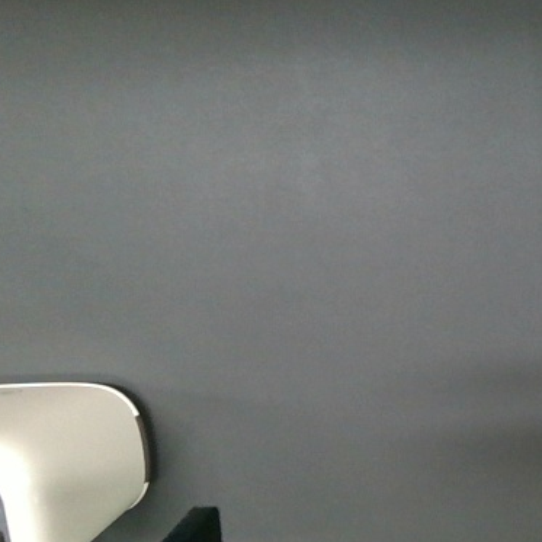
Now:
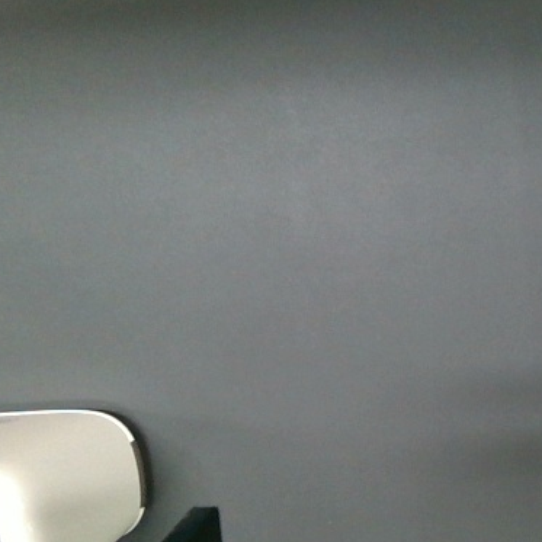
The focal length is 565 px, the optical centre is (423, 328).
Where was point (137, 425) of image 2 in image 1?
[141, 398]
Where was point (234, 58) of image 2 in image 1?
[245, 24]
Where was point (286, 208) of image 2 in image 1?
[297, 181]
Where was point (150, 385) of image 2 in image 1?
[155, 359]
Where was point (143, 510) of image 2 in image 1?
[147, 485]
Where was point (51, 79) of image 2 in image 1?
[56, 41]
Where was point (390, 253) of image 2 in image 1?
[402, 229]
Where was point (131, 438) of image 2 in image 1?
[135, 412]
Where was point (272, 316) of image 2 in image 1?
[280, 291]
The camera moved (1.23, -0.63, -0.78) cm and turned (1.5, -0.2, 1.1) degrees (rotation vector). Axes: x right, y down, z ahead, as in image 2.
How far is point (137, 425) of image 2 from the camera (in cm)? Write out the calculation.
Match in image 1: (141, 398)
Lens distortion: small
With the camera's turn undone = (141, 398) rotated by (-1.5, 0.2, -1.1) degrees = (144, 418)
Disparity in x = 144 - 137 = 7 px, too small to triangulate
Depth by eye ≈ 57.1 cm
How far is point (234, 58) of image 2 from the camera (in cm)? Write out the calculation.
Match in image 1: (245, 24)
Lens distortion: small
With the camera's turn undone = (245, 24) rotated by (-1.5, 0.2, -1.1) degrees = (244, 47)
Disparity in y = 47 - 58 = -11 px
Pixels from centre = 47 - 328 = -281 px
Depth = (focal length * move down - pixels from centre * move ahead) / disparity = (565 * (-0.63) - (-281) * (-0.78)) / (-11) = (-355.95 - 219.18) / (-11) = -575.13 / (-11) = 52.3 cm
